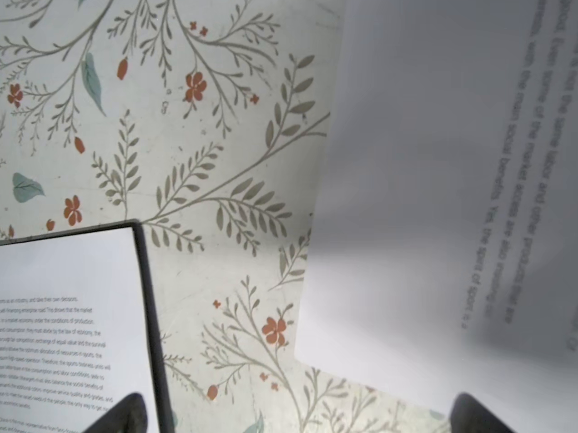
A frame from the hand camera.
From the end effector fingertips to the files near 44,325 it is 7.7 inches.
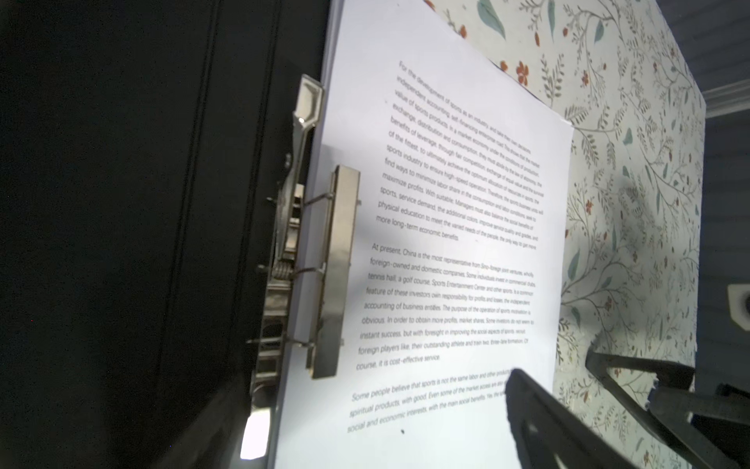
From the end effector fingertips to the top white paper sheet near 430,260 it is 2.7 inches.
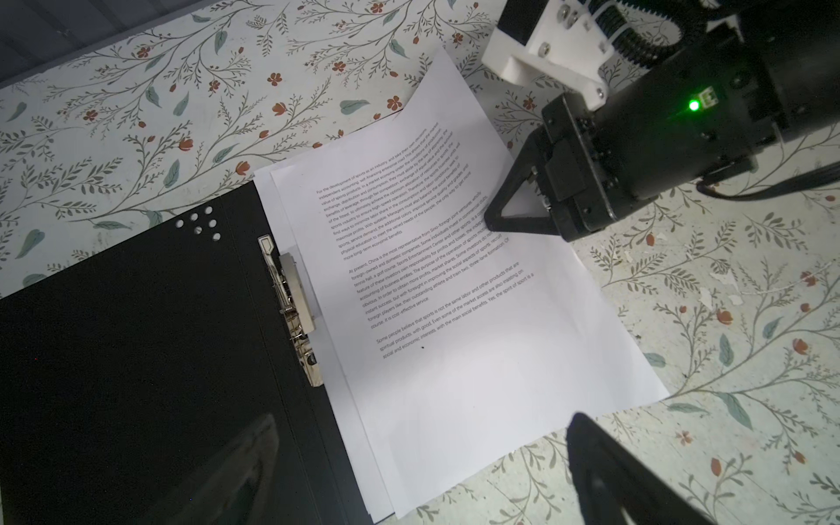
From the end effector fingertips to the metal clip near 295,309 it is 7.6 inches.
